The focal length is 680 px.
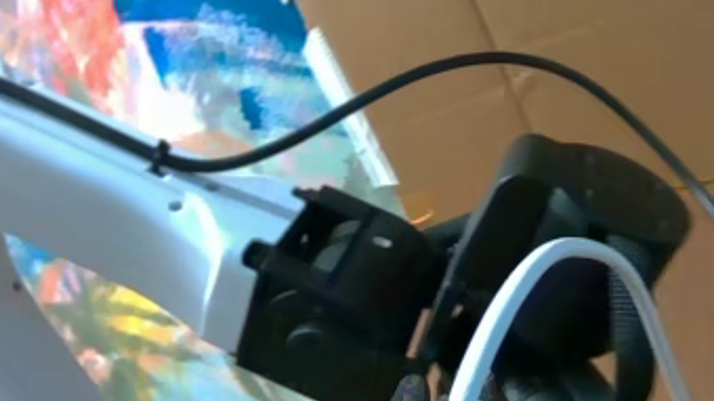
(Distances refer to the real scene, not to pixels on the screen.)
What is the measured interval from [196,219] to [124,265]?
3.5 centimetres

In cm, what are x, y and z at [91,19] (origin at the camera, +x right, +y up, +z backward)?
(-38.3, 26.3, -103.0)

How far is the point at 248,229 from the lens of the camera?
0.272m

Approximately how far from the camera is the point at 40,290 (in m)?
1.417

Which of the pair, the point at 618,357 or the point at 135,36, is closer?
the point at 618,357

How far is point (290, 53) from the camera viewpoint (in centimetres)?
91.7

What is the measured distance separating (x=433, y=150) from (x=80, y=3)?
1.834ft

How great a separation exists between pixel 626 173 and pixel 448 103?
1.992ft

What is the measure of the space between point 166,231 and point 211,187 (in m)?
0.027

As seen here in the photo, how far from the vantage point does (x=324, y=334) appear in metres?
0.258

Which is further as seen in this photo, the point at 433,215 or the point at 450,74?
the point at 433,215

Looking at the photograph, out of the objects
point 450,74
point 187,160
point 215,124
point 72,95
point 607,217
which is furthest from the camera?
point 72,95

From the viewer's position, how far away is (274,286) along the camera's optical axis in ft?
0.846

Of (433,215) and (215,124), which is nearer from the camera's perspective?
(433,215)

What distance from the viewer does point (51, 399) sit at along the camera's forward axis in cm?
39.1

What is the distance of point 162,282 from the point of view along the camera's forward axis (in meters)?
0.276

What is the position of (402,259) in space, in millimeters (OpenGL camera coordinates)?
(19, -24, -282)

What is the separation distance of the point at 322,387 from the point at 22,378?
198mm

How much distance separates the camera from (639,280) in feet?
0.660

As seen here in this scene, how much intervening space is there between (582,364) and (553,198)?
6.6 cm

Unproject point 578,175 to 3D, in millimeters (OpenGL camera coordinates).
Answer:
(81, 9, -240)

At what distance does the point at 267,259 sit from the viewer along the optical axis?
26.3 cm

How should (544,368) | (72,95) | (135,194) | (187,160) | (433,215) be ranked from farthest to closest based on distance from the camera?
(72,95)
(433,215)
(187,160)
(135,194)
(544,368)
